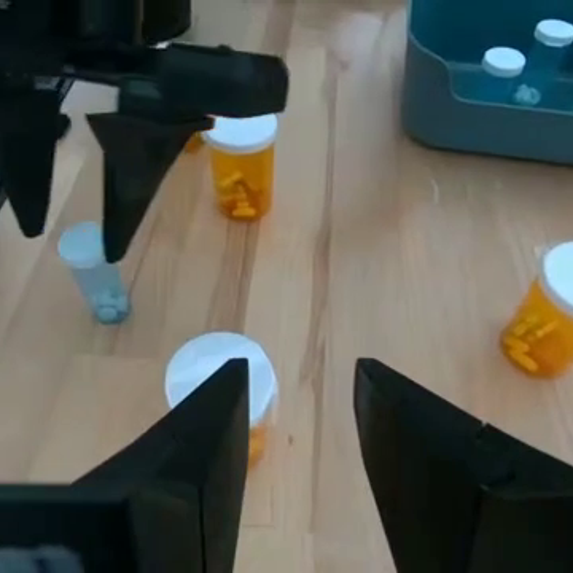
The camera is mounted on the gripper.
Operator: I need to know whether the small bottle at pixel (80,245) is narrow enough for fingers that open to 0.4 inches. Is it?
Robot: No.
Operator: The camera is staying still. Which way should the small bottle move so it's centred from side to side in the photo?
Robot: right
